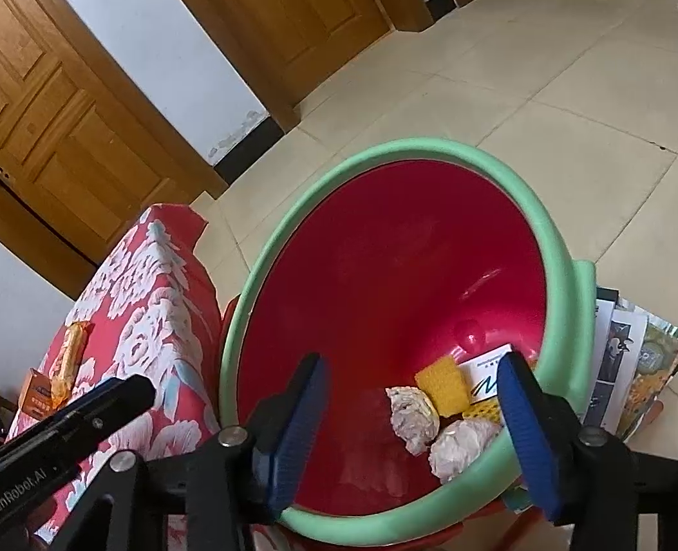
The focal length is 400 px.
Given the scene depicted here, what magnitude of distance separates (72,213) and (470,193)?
210.9cm

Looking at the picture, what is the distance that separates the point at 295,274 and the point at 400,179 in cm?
11.6

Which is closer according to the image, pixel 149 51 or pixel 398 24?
pixel 149 51

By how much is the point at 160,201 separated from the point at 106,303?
167.0 cm

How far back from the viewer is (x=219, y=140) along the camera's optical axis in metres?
1.65

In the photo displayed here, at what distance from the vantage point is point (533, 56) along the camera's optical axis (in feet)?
3.68

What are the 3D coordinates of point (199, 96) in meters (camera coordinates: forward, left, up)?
(1.505, 0.627, 0.749)

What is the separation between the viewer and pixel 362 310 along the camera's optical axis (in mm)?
373

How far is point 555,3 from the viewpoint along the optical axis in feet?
4.18

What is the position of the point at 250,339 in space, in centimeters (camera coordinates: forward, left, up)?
(30.1, 7.0, -5.0)

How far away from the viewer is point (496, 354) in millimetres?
377

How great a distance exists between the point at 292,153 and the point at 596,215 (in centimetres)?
123.8

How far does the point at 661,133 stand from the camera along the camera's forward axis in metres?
0.68

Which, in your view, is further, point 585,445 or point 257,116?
point 257,116

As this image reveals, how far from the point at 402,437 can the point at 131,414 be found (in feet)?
0.90

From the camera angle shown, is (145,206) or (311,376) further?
(145,206)

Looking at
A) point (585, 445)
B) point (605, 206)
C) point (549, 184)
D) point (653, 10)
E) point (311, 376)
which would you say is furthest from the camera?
point (653, 10)

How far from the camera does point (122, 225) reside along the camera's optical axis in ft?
6.11

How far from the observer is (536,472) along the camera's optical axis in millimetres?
73

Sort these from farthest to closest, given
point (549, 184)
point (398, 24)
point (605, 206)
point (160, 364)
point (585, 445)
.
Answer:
point (398, 24)
point (549, 184)
point (605, 206)
point (160, 364)
point (585, 445)

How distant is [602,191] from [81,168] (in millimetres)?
2104

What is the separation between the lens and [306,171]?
145.2 cm

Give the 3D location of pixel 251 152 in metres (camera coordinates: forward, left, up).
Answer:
(1.741, 0.420, 0.560)
